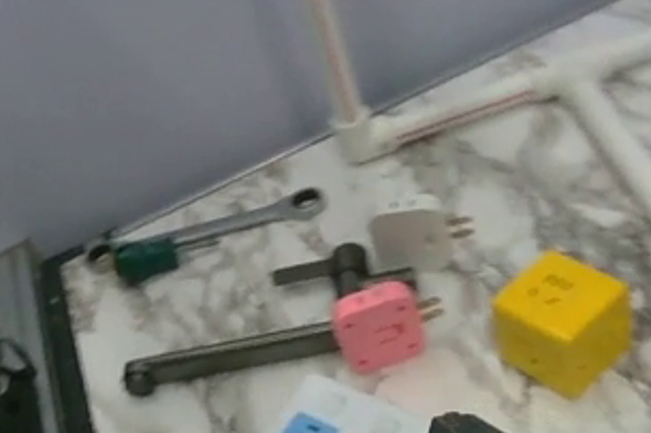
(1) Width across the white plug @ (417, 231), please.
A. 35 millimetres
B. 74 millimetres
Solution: B
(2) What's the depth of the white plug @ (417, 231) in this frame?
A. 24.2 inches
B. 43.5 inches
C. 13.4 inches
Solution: A
